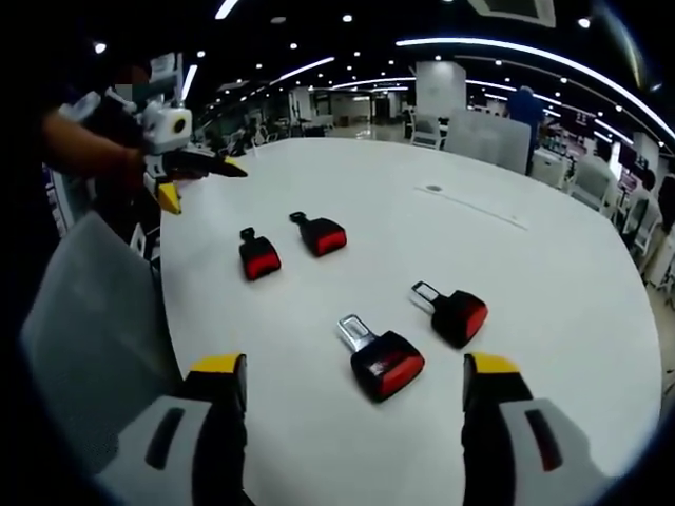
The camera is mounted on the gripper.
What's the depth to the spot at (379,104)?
5168 mm.
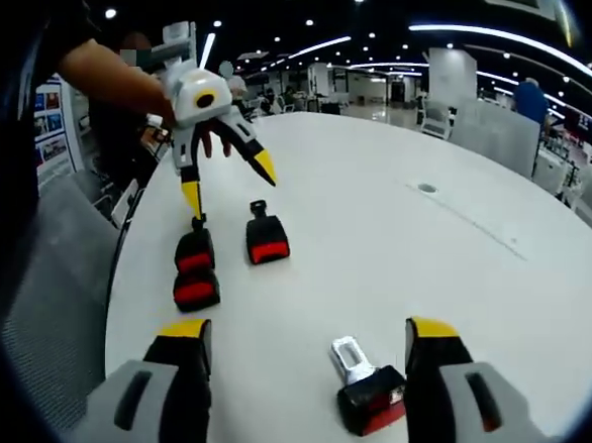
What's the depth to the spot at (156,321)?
189 mm.
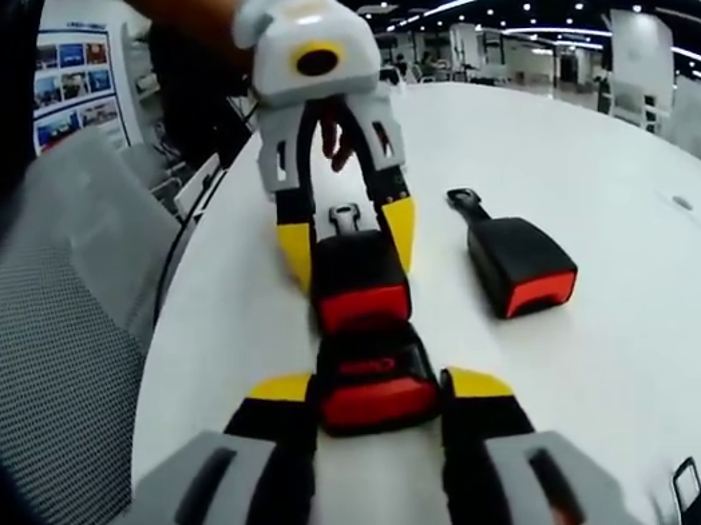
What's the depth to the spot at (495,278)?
139 mm.
